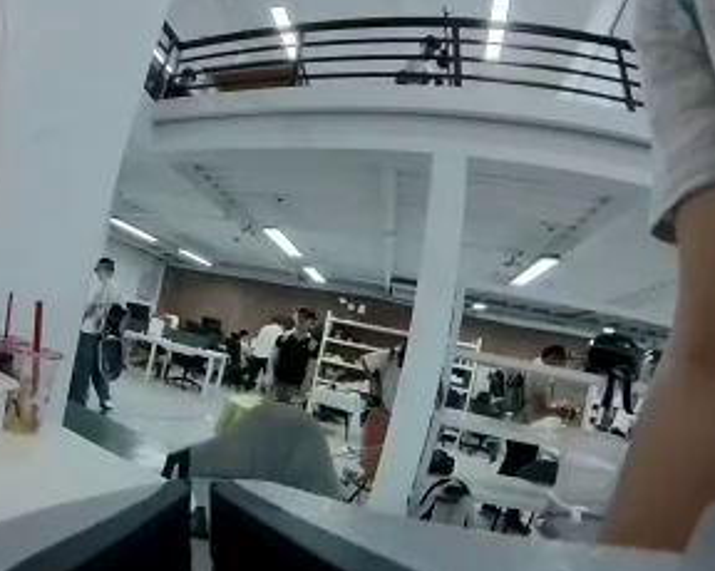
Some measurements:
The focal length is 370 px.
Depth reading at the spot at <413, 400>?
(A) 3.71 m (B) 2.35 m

(B)

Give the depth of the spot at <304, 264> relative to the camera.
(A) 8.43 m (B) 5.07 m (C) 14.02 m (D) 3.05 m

(B)

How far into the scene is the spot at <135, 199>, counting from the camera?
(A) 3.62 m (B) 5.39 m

(A)

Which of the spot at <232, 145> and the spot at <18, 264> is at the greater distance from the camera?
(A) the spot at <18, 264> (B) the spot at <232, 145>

(B)

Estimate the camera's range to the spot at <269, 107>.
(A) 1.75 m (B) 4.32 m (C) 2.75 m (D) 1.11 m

(C)

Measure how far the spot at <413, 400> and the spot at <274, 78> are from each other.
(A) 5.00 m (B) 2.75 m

(B)

